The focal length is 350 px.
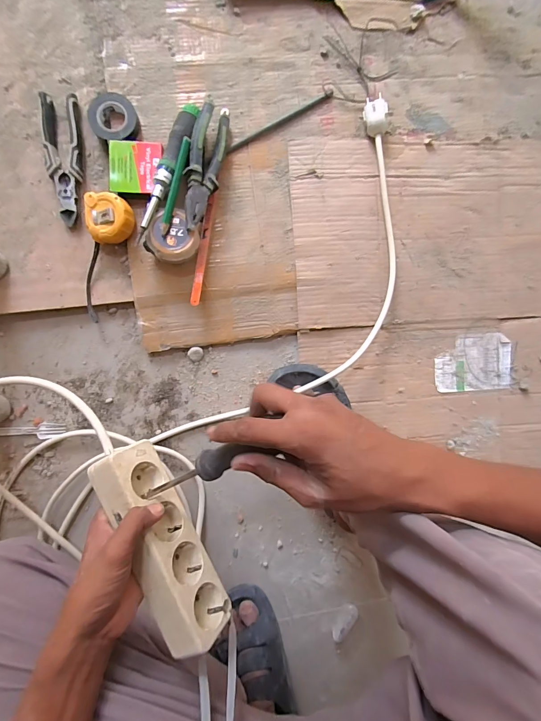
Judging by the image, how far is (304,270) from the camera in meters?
0.546

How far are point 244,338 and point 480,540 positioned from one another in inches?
15.87

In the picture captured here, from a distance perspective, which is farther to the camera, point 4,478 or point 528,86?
point 528,86

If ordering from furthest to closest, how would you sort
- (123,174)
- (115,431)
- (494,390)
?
(494,390) → (115,431) → (123,174)

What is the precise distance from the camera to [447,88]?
0.568m

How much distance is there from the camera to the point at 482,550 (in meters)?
0.219

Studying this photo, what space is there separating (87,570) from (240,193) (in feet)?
1.679

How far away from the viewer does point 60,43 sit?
51.1cm

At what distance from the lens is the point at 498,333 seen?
1.968ft

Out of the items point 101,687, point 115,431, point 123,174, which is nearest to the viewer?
point 101,687

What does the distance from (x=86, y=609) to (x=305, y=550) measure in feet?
1.303

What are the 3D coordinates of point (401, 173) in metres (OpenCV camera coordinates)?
(0.211, -0.302, 0.557)

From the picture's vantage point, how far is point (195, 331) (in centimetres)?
54.8

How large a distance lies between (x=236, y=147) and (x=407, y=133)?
0.281 m

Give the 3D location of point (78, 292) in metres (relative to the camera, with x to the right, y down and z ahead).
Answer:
(-0.291, -0.103, 0.525)

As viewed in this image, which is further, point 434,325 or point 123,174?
point 434,325

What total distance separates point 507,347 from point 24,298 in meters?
0.781

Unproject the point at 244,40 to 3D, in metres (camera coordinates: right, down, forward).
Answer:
(-0.039, -0.491, 0.530)

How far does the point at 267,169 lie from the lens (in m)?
0.541

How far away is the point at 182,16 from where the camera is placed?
1.701 ft

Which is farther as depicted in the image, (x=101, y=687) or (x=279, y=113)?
(x=279, y=113)

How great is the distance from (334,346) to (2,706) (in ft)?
1.807

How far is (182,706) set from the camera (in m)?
0.309
